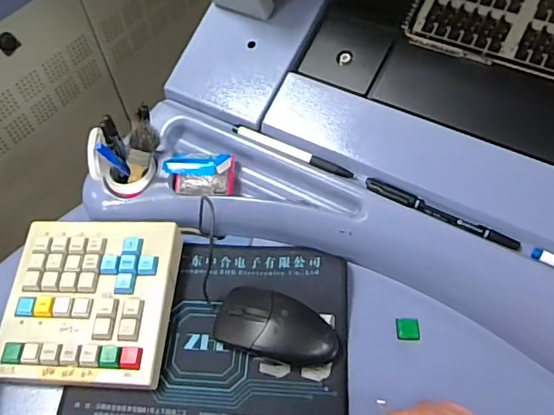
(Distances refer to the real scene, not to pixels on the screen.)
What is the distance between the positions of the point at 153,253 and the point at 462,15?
0.38 meters

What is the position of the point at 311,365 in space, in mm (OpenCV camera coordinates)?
(31, 142, 461)

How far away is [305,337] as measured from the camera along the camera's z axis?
45.7 cm

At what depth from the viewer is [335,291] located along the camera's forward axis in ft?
1.60

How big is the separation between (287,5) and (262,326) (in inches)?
13.39

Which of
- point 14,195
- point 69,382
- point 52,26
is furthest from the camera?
point 14,195

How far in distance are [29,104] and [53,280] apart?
565mm

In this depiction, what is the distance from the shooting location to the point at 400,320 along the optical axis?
19.01 inches

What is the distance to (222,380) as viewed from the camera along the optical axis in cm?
45.9

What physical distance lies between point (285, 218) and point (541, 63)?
273 millimetres

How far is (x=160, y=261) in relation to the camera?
49.4 cm

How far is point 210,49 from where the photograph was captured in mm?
568

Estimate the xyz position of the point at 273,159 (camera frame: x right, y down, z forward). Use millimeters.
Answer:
(-4, -49, 525)

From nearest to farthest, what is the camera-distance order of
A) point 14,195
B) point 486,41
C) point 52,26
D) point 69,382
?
1. point 69,382
2. point 486,41
3. point 52,26
4. point 14,195

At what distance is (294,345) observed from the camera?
45.3cm

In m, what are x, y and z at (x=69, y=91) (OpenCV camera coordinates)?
(-0.408, -0.227, 0.992)

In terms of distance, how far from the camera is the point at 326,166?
503 millimetres

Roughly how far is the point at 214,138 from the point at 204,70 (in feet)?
0.26

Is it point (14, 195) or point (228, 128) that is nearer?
point (228, 128)

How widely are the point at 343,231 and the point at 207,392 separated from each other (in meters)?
0.19

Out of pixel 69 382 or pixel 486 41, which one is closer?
pixel 69 382

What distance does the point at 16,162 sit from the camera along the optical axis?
963 mm

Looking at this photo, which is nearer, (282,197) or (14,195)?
(282,197)
